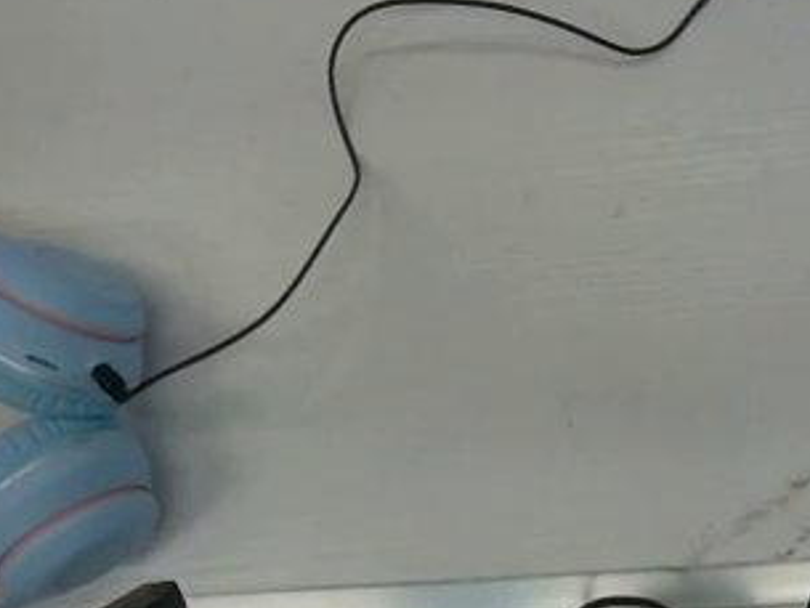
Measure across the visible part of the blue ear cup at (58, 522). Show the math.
True span ~ 6.9 cm
Endpoints: (11, 428), (87, 580)
Apparent span = sqrt((87 - 11)**2 + (580 - 428)**2) = 170 px
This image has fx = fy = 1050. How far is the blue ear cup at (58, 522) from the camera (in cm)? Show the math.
Distance from the camera = focal length * true span / apparent span = 1050 * 6.9 / 170 = 42.6 cm
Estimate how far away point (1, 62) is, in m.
0.471
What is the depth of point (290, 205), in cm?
45.2
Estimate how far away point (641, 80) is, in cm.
42.5
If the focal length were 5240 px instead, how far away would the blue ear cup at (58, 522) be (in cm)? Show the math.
Distance from the camera = focal length * true span / apparent span = 5240 * 6.9 / 170 = 212.7 cm
